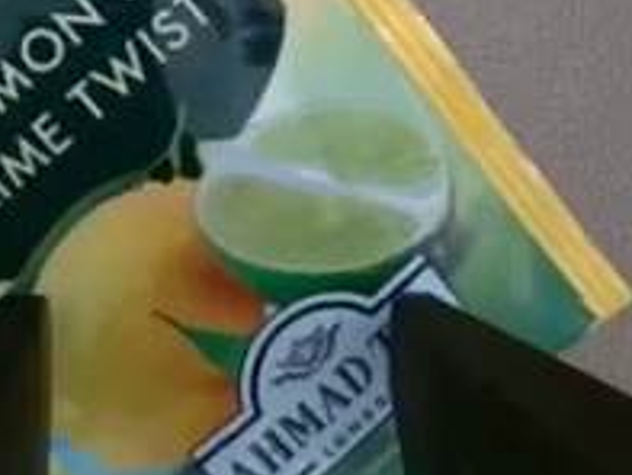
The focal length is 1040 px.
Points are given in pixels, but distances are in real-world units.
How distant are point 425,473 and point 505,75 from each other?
47mm

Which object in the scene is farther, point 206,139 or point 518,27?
point 518,27

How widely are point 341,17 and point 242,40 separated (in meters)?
0.011

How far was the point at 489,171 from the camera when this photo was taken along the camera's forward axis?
117 mm

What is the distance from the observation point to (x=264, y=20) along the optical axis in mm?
102

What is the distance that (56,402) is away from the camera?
0.329 ft

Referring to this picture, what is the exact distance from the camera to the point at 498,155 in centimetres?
11.7

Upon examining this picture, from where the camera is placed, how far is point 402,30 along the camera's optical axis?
0.361ft

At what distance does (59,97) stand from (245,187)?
2.1 centimetres

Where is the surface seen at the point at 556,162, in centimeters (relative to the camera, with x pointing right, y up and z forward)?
(2.7, 0.9, 12.7)

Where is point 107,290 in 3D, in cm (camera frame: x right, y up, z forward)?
(-2.0, -0.5, 10.0)

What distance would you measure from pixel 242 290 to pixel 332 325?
0.011m

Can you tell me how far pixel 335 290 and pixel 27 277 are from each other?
3.2 centimetres

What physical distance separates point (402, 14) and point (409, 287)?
0.094 ft

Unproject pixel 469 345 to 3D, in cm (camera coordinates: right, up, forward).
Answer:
(1.3, -0.9, 9.5)

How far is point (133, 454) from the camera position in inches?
4.12

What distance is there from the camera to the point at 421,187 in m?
0.113

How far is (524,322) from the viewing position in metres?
0.121

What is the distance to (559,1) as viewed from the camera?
12.4cm
